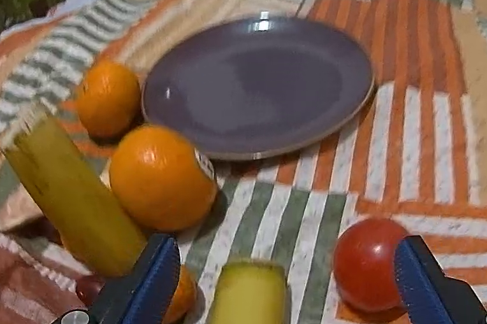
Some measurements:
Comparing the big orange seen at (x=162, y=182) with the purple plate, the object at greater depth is the purple plate.
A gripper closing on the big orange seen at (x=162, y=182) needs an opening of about 7 centimetres.
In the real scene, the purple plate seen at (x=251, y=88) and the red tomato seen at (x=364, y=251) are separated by 19 centimetres, point to point.
